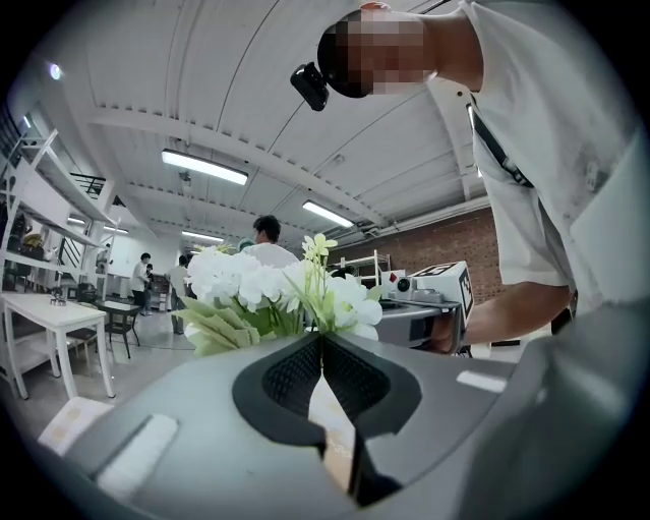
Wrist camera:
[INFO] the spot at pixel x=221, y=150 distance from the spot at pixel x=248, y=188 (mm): 1231
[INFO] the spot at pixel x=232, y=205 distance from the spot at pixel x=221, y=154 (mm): 1594
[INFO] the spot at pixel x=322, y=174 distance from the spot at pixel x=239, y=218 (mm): 2589
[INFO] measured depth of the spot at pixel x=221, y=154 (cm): 174.1
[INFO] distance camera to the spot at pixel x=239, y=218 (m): 3.688
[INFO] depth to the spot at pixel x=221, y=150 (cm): 145.7
